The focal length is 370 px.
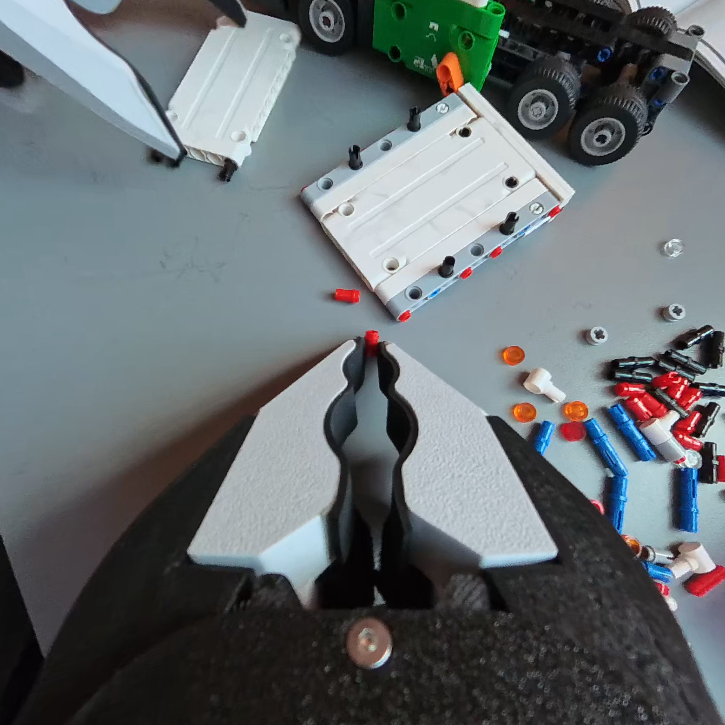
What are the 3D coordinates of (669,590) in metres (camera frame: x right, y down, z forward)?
(0.112, 0.084, 0.127)

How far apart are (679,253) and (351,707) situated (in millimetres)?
217

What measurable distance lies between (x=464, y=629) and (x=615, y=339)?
0.504 feet

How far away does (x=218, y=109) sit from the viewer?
183 mm

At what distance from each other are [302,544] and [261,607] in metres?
0.01

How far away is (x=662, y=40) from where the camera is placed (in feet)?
0.55

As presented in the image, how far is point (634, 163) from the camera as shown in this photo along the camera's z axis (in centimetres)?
19.0

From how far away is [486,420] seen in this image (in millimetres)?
92

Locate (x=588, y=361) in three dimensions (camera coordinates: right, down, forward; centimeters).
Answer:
(9.6, 0.1, 15.6)

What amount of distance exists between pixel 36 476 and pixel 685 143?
1.074 ft

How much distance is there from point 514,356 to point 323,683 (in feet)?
0.45

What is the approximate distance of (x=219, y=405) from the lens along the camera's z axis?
146mm

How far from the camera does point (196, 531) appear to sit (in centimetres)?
6.7

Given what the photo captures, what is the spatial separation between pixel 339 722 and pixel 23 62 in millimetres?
195

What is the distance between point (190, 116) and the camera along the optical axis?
7.12 inches

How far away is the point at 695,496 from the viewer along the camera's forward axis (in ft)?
0.44

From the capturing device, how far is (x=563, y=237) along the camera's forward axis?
175mm

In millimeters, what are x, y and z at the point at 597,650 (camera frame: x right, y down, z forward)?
(33, 40, 48)
